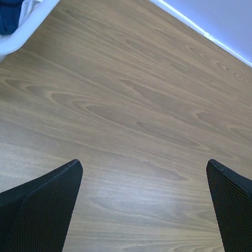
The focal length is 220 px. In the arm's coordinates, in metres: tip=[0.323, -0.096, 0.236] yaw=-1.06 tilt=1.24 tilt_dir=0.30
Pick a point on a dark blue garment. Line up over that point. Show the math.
Dark blue garment: pixel (2, 11)
Going straight down, the gripper lands at: (72, 189)
Offset right in the image ≈ -0.122 m
Offset up in the image ≈ 0.204 m
Image right, in the arm's axes = (cos(yaw), sin(yaw)) = (cos(-1.06), sin(-1.06)) = (0.489, -0.872)
Image up, in the arm's axes = (-sin(yaw), cos(yaw)) = (0.872, 0.489)
Move = offset right · image right + offset up · image up = -0.122 · (0.489, -0.872) + 0.204 · (0.872, 0.489) = (0.118, 0.206) m
New position = tip + move = (0.323, -0.096) + (0.118, 0.206) = (0.441, 0.110) m
Length of the move = √(0.118² + 0.206²) = 0.237 m
Lined up already (within 0.02 m)? 0.237 ≥ 0.02, so no
